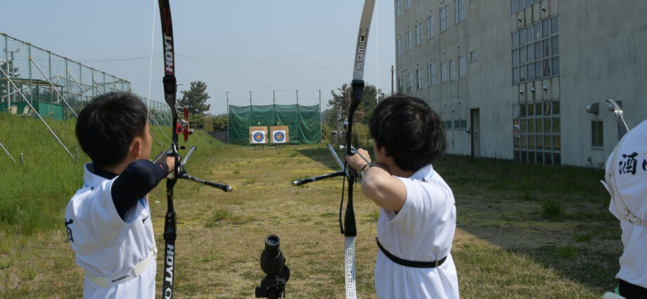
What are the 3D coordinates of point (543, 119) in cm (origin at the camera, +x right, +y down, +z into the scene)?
(681, -91, 1789)

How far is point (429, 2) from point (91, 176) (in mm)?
28925

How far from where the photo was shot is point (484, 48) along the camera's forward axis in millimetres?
22344

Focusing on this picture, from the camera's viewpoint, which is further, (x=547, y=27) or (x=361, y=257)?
(x=547, y=27)

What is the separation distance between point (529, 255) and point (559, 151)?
463 inches

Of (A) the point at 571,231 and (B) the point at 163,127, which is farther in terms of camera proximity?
(B) the point at 163,127

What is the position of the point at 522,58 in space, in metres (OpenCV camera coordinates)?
(6.54, -3.01, 19.06)

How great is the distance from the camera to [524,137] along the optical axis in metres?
19.5

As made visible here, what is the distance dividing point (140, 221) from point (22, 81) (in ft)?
46.5

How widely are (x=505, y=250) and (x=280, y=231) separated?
3.10 meters

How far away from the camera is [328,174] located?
108 inches

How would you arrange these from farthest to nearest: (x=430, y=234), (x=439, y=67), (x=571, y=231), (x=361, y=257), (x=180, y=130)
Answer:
1. (x=439, y=67)
2. (x=571, y=231)
3. (x=361, y=257)
4. (x=180, y=130)
5. (x=430, y=234)

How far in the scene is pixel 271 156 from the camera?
29.0 metres

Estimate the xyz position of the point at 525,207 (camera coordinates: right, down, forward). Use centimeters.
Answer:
(347, 99, 993)

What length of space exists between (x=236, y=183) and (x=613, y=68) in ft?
31.8

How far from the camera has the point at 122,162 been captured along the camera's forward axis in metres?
2.28

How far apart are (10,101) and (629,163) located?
1560cm

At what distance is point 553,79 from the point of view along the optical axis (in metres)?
17.0

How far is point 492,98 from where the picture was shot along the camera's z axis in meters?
21.9

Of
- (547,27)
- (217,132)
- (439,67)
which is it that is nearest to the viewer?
(547,27)

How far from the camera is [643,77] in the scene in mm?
12781

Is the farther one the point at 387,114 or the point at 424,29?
the point at 424,29

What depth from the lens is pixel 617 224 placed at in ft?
25.7
